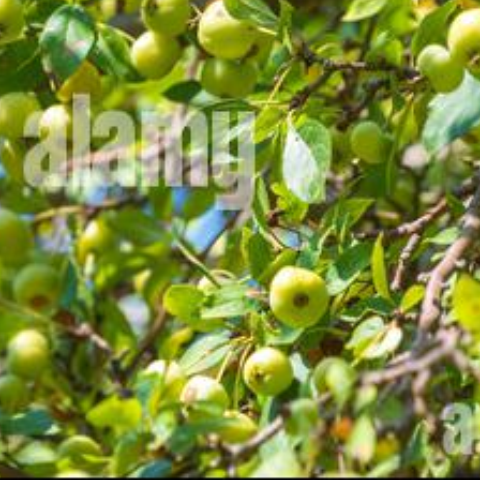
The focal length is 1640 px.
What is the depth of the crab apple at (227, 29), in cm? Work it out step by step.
Edge pixels: (200, 13), (248, 54)
Physical size ≈ 8.0 cm
Apparent size = √((248 - 200)² + (54 - 13)²) = 63 px
Distance = focal length · physical size / apparent size = 1640 · 8.0 / 63 = 208.3 cm
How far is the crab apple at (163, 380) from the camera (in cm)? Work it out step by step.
Edge pixels: (141, 375), (185, 376)
Physical size ≈ 5.0 cm
Apparent size = √((185 - 141)² + (376 - 375)²) = 44 px
Distance = focal length · physical size / apparent size = 1640 · 5.0 / 44 = 186.4 cm
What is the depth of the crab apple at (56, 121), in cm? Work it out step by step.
Edge pixels: (54, 104), (54, 135)
Physical size ≈ 4.2 cm
Apparent size = 135 - 104 = 31 px
Distance = focal length · physical size / apparent size = 1640 · 4.2 / 31 = 222.2 cm
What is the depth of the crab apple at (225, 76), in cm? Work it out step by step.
Edge pixels: (200, 78), (257, 78)
Physical size ≈ 7.6 cm
Apparent size = 257 - 200 = 57 px
Distance = focal length · physical size / apparent size = 1640 · 7.6 / 57 = 218.7 cm
